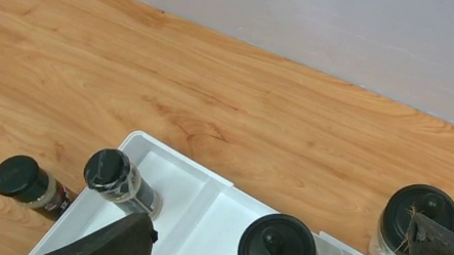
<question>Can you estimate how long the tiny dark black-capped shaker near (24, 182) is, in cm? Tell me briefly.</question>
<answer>close to 7 cm</answer>
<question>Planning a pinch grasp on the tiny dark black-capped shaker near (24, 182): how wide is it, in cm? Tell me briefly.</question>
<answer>Best guess: 4 cm.</answer>
